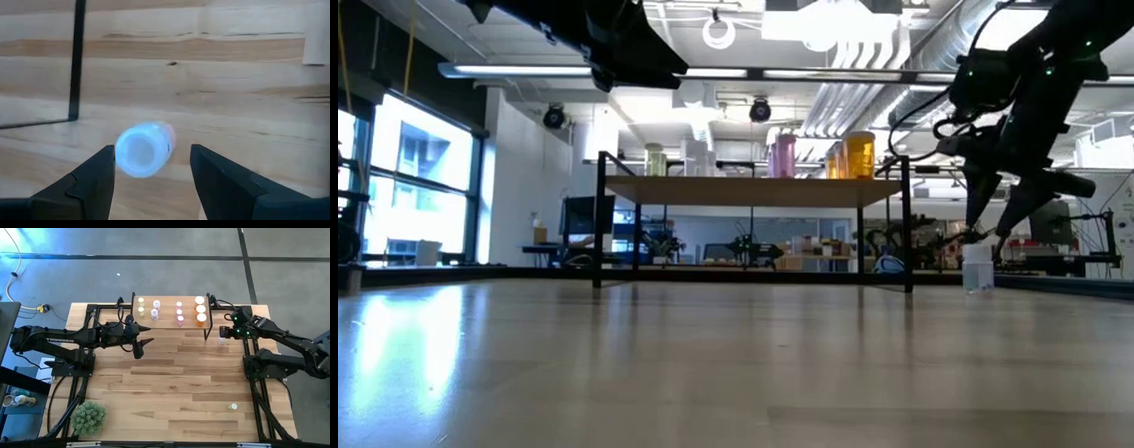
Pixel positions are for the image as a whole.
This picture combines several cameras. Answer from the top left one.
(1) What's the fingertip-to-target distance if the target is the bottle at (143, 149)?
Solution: 2.3 centimeters
